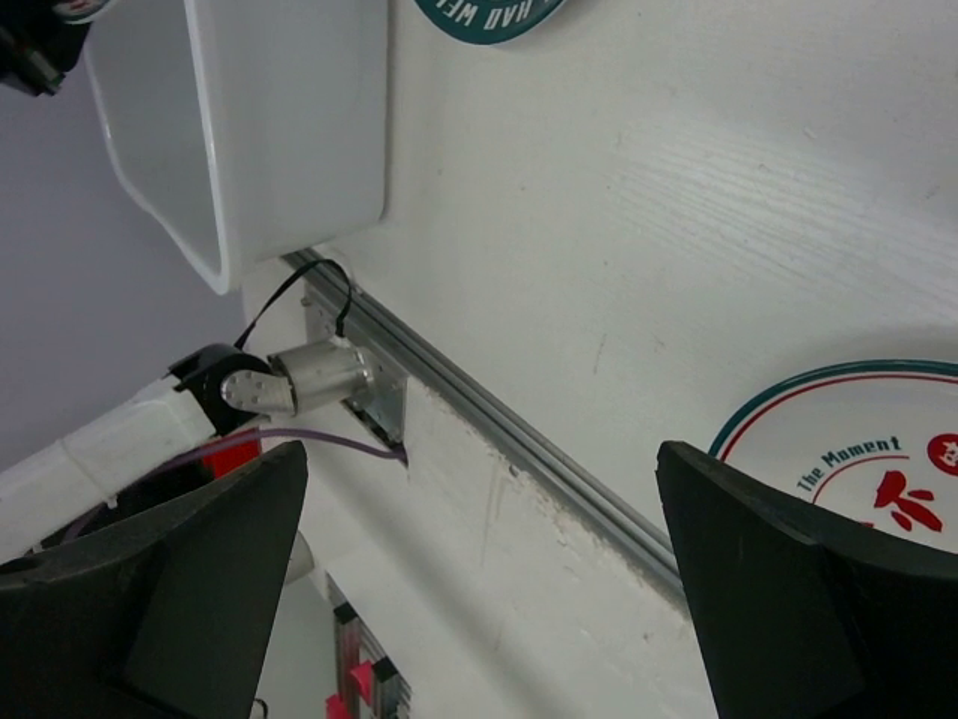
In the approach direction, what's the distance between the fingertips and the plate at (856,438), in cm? 6.0 cm.
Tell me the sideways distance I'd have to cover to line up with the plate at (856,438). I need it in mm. 161 mm to the right to line up with the plate at (856,438).
